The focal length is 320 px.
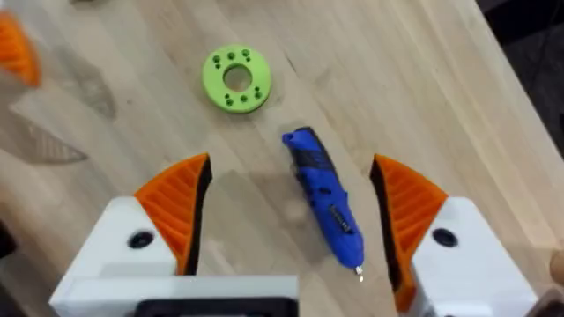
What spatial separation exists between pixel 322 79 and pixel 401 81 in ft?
0.41

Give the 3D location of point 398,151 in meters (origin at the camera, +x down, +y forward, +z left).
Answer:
(-0.003, 0.484, -0.169)

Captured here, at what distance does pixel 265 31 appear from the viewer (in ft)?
1.45

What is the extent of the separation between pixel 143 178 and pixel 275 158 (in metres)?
0.17

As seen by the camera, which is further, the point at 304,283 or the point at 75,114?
the point at 304,283

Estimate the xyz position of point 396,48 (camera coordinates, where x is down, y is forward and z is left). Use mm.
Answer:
(-157, 482, -165)

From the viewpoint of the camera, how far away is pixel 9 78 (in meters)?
0.38

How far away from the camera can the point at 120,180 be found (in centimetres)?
40.5

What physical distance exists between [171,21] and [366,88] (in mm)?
282

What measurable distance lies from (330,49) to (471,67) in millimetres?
234

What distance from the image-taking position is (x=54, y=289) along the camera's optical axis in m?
0.39

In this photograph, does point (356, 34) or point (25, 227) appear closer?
point (25, 227)

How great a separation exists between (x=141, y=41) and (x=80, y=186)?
0.643 feet

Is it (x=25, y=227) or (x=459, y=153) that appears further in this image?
(x=459, y=153)

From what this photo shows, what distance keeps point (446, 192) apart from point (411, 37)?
245mm

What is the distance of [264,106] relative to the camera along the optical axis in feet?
1.45

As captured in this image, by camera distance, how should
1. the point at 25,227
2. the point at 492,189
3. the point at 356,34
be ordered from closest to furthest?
the point at 25,227 < the point at 356,34 < the point at 492,189

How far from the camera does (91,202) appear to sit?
15.70 inches

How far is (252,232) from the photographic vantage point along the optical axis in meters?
0.44

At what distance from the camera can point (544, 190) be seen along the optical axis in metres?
0.54

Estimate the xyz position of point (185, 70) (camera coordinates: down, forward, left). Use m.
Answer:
(-0.110, 0.421, 0.131)

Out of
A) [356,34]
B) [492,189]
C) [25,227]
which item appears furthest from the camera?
[492,189]

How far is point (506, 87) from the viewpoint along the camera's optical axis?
1.711ft
